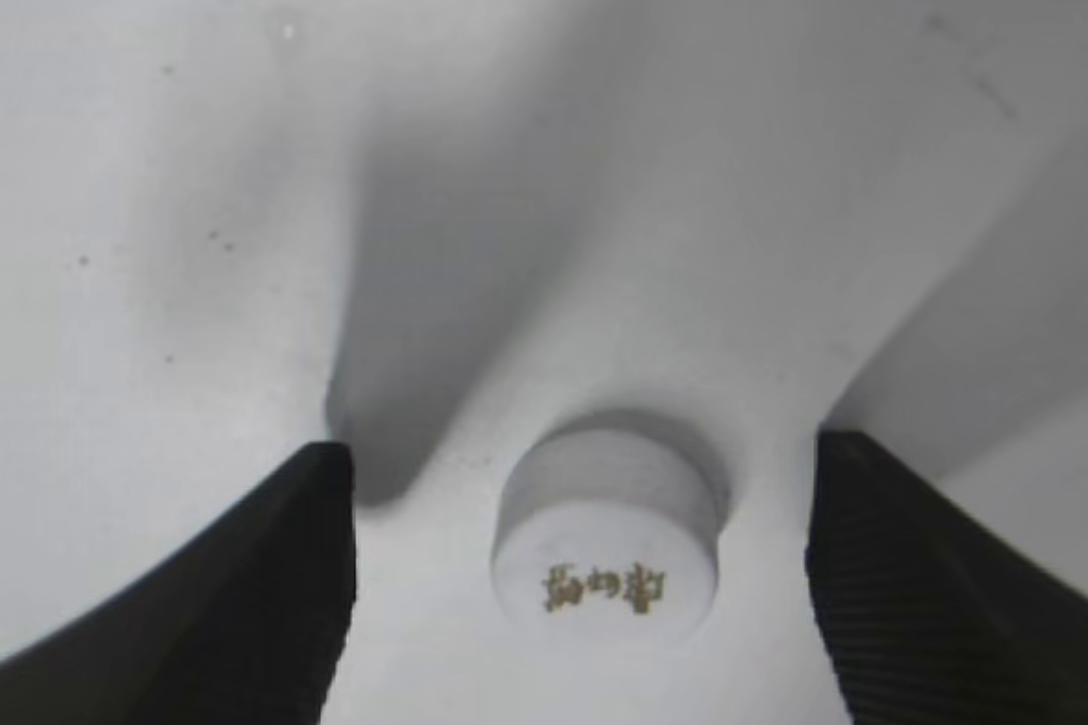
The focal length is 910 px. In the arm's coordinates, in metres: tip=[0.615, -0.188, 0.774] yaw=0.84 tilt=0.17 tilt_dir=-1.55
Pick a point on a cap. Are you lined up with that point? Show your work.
Cap: at (608, 536)
Where the gripper would land: (588, 507)
Gap right in the image ≈ 0.003 m
Gap up in the image ≈ 0.004 m
Image right, in the arm's axes = (cos(yaw), sin(yaw)) = (cos(0.84), sin(0.84)) = (0.667, 0.745)
Image up, in the arm's axes = (-sin(yaw), cos(yaw)) = (-0.745, 0.667)
Move = gap right × image right + gap up × image up = 0.003 × (0.667, 0.745) + 0.004 × (-0.745, 0.667) = (-0.001, 0.005) m
New position = tip + move = (0.615, -0.188) + (-0.001, 0.005) = (0.614, -0.183) m
Distance to move = √((-0.001)² + 0.005²) = 0.005 m
Lined up (within 0.02 m)? 0.005 < 0.02, so yes
